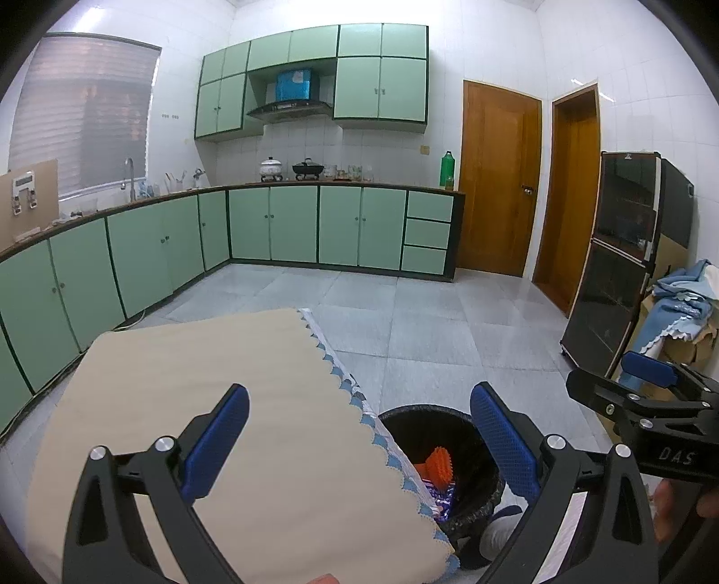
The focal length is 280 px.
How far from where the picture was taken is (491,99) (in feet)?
6.210

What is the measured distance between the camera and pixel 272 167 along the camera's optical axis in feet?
7.339

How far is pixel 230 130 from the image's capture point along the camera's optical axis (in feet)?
6.584

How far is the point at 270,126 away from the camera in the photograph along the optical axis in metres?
2.322

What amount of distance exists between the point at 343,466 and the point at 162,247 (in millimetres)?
1972

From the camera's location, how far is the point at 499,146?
2104 millimetres

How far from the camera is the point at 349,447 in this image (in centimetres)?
29.8

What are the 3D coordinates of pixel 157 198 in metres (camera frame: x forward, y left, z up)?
(1.394, 1.380, 0.733)

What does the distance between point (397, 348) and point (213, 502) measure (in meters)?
1.207

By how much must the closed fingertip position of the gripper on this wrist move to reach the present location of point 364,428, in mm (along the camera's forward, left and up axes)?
(192, -6, -119)

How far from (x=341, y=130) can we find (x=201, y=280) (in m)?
1.905

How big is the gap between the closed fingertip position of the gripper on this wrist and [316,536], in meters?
0.201

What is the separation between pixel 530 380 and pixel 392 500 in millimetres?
1222

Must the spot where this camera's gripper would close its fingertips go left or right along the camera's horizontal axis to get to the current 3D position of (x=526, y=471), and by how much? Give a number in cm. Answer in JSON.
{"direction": "right", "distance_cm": 5.1}

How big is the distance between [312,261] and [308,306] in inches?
29.24

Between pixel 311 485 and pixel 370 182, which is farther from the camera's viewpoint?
pixel 370 182

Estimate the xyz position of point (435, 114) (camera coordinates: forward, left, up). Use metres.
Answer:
(2.076, -0.712, 1.813)

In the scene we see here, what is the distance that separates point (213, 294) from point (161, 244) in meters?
0.554

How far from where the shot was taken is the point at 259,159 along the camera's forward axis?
248.0cm

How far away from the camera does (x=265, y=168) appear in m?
2.230

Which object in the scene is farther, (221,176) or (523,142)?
(221,176)

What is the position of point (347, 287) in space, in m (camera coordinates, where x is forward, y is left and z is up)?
(2.040, 0.095, 0.134)

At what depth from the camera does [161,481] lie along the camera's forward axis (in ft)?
0.156

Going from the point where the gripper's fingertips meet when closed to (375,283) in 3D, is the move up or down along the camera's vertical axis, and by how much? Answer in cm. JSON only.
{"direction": "up", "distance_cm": 21.1}

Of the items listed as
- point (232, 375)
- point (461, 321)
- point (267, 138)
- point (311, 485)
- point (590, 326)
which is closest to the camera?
point (311, 485)

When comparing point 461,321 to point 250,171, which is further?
point 250,171

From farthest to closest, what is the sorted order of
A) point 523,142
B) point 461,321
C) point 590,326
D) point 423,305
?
point 523,142, point 423,305, point 461,321, point 590,326
